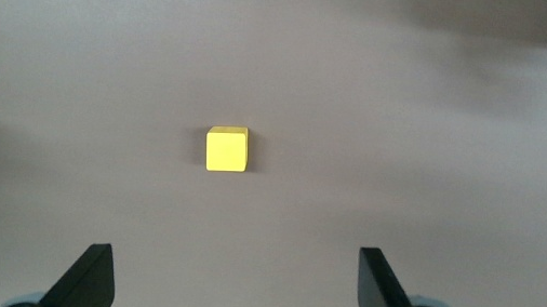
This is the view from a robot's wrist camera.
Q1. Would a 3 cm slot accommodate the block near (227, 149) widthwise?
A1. Nope

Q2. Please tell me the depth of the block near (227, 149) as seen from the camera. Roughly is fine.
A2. 53 cm

